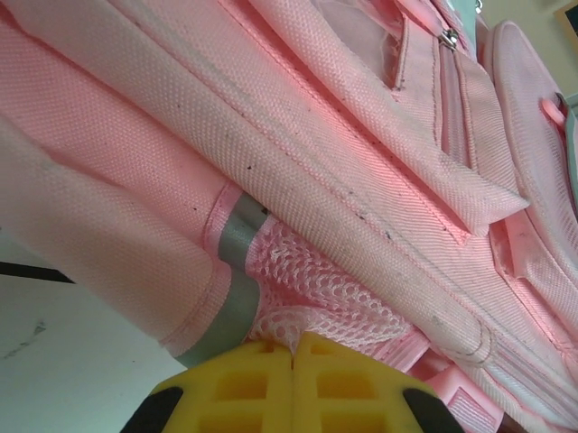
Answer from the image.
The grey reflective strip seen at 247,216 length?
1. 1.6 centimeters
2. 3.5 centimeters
1
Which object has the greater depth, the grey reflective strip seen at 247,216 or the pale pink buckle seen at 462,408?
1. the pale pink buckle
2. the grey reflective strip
1
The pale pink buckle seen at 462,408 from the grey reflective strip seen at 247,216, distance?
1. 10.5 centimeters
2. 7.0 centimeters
1
